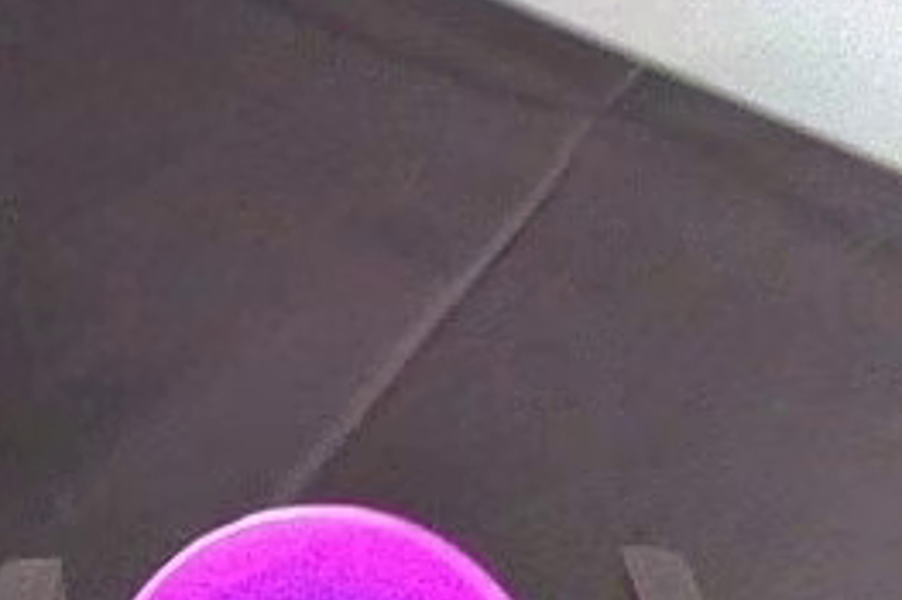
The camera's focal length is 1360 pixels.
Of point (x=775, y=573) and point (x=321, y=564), point (x=321, y=564) is higher.
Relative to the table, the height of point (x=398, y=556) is 85 millimetres.
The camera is 289 millimetres above the table.
